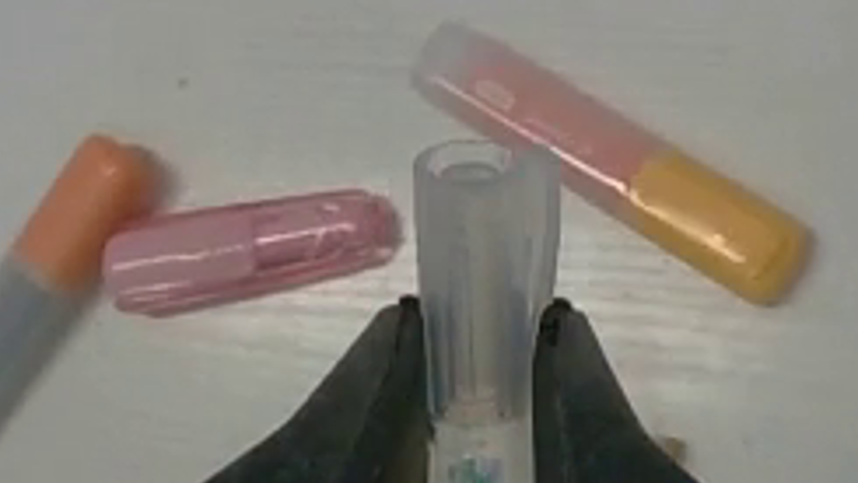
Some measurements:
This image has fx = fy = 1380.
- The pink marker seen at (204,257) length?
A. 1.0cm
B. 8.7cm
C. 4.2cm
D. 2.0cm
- B. 8.7cm
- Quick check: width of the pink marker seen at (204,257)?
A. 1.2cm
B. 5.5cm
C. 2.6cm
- C. 2.6cm
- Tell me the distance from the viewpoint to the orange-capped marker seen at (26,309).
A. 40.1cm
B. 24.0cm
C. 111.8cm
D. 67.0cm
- A. 40.1cm
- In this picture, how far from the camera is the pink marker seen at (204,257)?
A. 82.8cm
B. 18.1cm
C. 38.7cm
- C. 38.7cm
